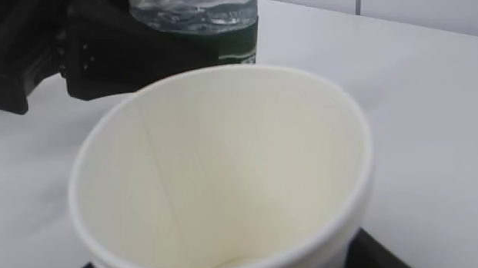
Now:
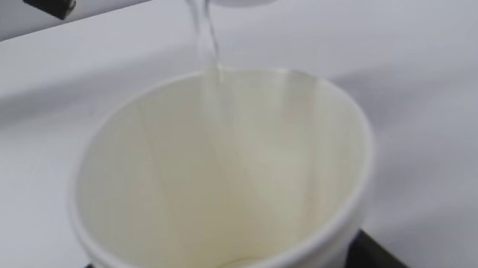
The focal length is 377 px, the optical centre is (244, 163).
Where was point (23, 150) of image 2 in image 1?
out of view
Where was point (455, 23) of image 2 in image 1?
[287, 26]
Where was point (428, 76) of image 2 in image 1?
[269, 61]
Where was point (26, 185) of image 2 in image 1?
out of view
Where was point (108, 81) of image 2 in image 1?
out of view
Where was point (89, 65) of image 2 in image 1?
out of view
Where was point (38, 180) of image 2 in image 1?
out of view
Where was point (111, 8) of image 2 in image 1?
out of view
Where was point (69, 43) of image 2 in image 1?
out of view
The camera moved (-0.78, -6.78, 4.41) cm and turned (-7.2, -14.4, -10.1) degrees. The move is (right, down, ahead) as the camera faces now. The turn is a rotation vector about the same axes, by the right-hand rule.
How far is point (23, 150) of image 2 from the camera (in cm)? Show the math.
In image 1: out of view, so can't triangulate
Estimated depth ≈ 34.6 cm
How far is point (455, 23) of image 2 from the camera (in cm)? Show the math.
In image 1: (287, 26)
Lens distortion: small
Without the rotation = (287, 26) rotated by (7.2, 14.4, 10.1) degrees = (425, -23)
Shift in y = -23 - 23 = -46 px
Pixels from centre = -23 - 163 = -186 px
Depth = (focal length * move down - pixels from centre * move ahead) / shift = (377 * (-6.78) - (-186) * 4.41) / (-46) = (-2556.06 - (-820.26)) / (-46) = -1735.8 / (-46) = 37.7 cm
